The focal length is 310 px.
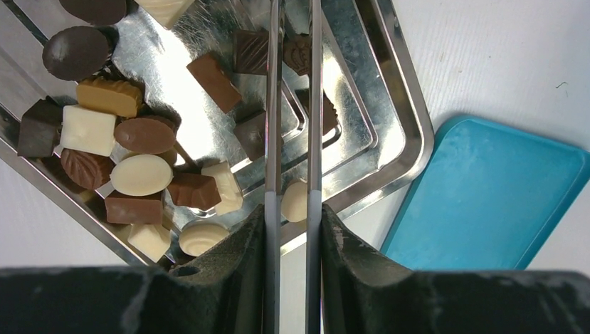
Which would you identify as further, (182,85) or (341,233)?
(182,85)

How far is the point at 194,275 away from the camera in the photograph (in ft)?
0.213

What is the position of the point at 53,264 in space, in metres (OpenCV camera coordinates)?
(-0.189, 0.076, 0.240)

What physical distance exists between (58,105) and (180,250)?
5.31 inches

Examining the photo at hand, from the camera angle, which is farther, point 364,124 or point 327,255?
point 364,124

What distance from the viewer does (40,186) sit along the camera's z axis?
200mm

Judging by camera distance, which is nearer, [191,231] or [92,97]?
[92,97]

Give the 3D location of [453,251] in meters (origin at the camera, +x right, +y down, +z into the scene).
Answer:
(0.166, 0.088, 0.317)

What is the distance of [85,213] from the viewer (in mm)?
214

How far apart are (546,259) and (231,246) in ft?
1.394

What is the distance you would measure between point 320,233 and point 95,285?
82 millimetres

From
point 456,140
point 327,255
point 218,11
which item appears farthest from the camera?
point 456,140

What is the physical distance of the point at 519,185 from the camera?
0.297m

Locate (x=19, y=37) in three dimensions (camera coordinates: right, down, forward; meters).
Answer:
(-0.156, -0.073, 0.174)

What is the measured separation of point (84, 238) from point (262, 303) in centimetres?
20.2

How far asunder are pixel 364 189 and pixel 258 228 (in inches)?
6.68

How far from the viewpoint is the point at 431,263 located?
319mm

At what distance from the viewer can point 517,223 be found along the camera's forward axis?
0.319 m

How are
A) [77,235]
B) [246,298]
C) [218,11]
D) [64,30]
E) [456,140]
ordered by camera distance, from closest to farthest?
[246,298] < [64,30] < [218,11] < [77,235] < [456,140]

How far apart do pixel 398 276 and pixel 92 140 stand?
0.194 m

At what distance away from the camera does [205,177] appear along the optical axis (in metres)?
0.209

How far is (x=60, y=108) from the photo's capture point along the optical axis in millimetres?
188

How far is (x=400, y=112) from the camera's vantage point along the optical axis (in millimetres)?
239
